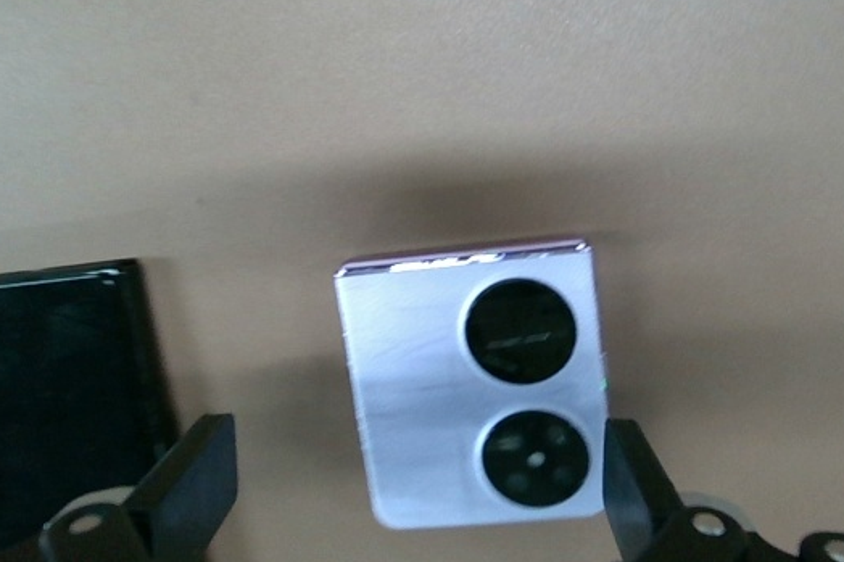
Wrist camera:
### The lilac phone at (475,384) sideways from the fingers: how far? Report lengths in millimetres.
right: 15 mm

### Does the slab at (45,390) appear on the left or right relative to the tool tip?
left

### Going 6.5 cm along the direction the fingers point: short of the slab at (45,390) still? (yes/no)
no

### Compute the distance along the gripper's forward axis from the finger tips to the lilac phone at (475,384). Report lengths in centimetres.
1.8 cm

